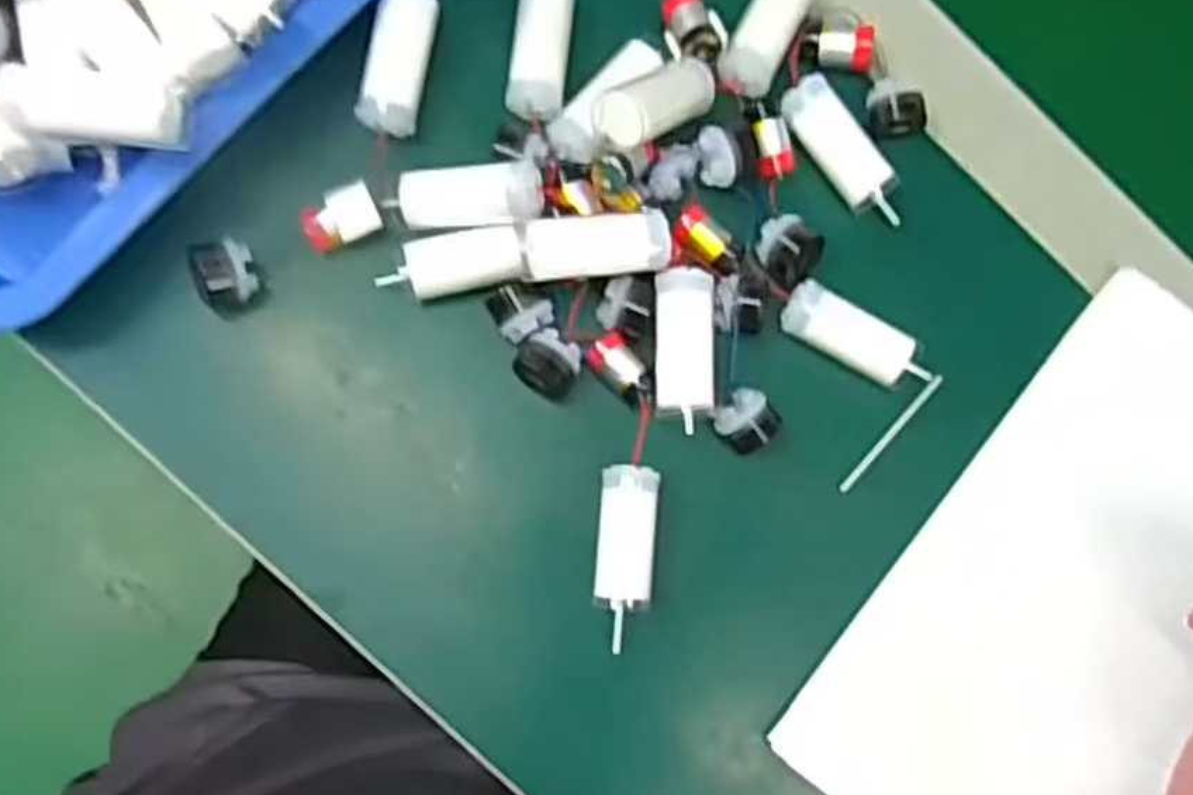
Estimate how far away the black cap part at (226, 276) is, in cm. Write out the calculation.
Opposite edges: (190, 276), (265, 276)
Real span ≈ 2.6 cm
Apparent span = 265 - 190 = 75 px
Focal length ≈ 1020 px
Distance from the camera = focal length · real span / apparent span = 1020 · 2.6 / 75 = 35.4 cm
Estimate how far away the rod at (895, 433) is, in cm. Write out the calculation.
Opposite edges: (940, 374), (839, 493)
Real span ≈ 5.9 cm
Apparent span = √((940 - 839)² + (493 - 374)²) = 156 px
Distance from the camera = focal length · real span / apparent span = 1020 · 5.9 / 156 = 38.6 cm
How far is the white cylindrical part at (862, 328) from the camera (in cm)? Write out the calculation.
Opposite edges: (786, 299), (923, 379)
Real span ≈ 6.0 cm
Apparent span = √((923 - 786)² + (379 - 299)²) = 159 px
Distance from the camera = focal length · real span / apparent span = 1020 · 6.0 / 159 = 38.5 cm
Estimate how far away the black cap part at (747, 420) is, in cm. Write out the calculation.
Opposite edges: (722, 443), (768, 397)
Real span ≈ 2.4 cm
Apparent span = √((768 - 722)² + (443 - 397)²) = 65 px
Distance from the camera = focal length · real span / apparent span = 1020 · 2.4 / 65 = 37.7 cm
